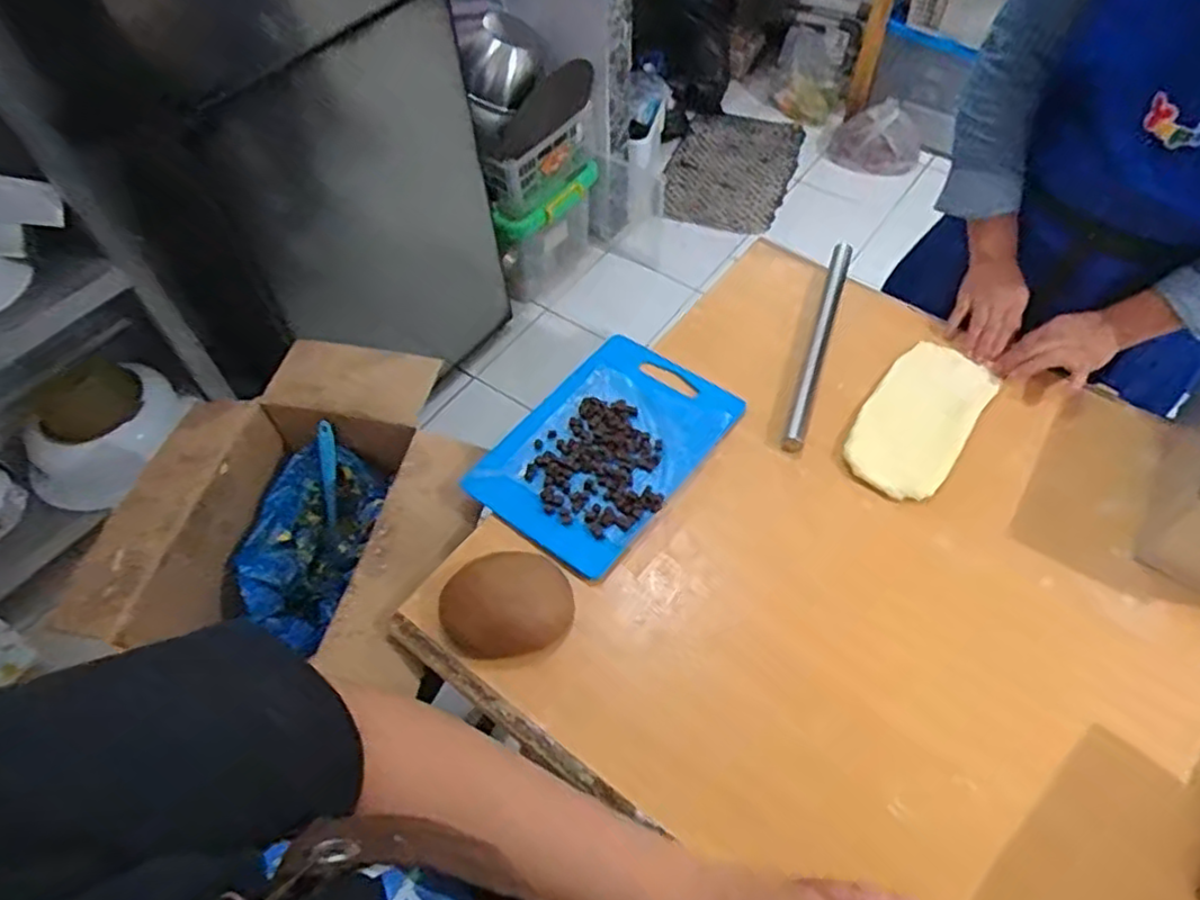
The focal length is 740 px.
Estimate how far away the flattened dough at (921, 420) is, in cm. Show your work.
Endpoints: (958, 351), (875, 490)
Actual size ≈ 18.8 cm
Size in pixels = sqrt((958 - 875)^2 + (490 - 351)^2) = 162 px
Distance from the camera = focal length * actual size / size in pixels = 740 * 18.8 / 162 = 85.9 cm
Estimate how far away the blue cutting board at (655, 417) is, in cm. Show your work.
Endpoints: (676, 364), (526, 538)
Actual size ≈ 26.3 cm
Size in pixels = sqrt((676 - 526)^2 + (538 - 364)^2) = 230 px
Distance from the camera = focal length * actual size / size in pixels = 740 * 26.3 / 230 = 84.6 cm
